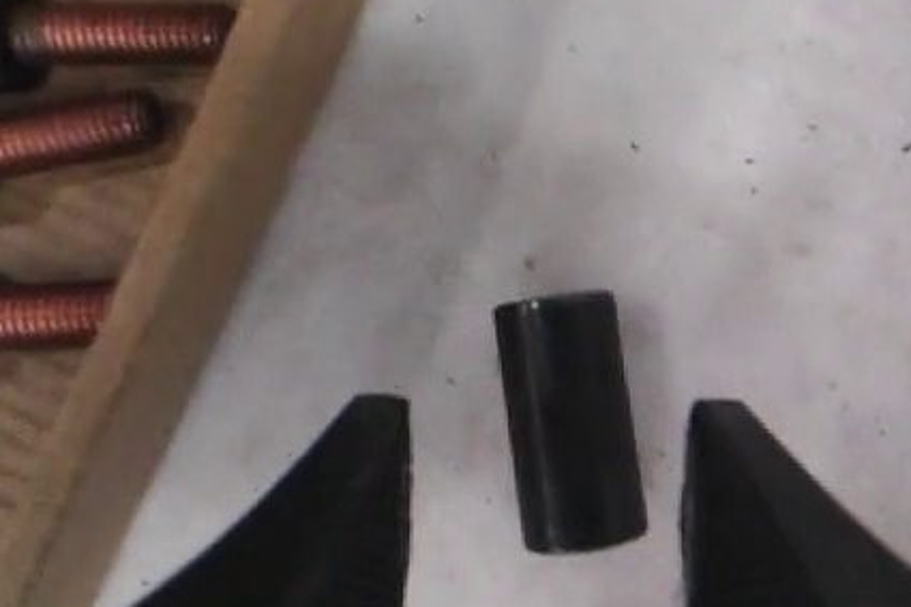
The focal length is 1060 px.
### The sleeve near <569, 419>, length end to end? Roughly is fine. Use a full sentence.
The longest measurement of the sleeve near <569, 419> is around 34 millimeters.

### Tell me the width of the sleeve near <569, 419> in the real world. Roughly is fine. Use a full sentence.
The sleeve near <569, 419> measures 17 millimeters across.

